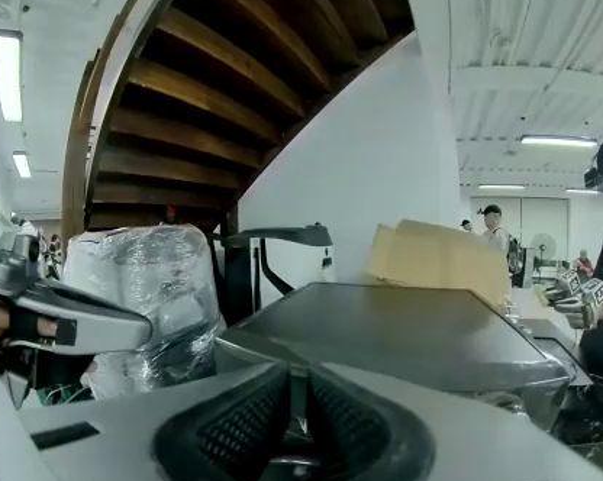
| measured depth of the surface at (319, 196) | 160 cm |
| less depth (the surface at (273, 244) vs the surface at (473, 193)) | The surface at (273, 244) |
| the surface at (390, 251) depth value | 85 cm |
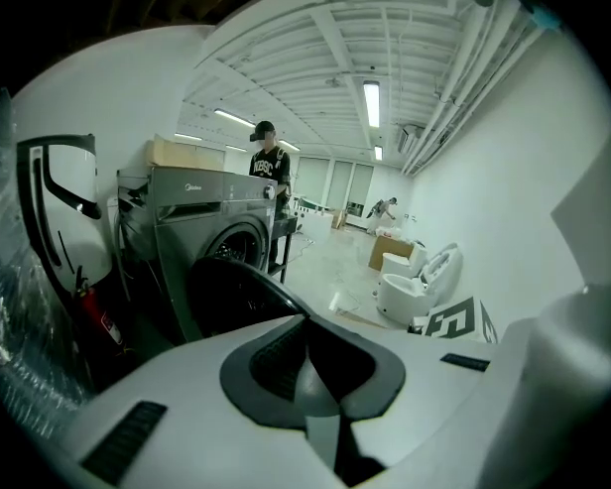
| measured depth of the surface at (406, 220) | 404 cm |
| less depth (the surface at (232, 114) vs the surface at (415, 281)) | The surface at (415, 281) |
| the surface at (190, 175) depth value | 30 cm |
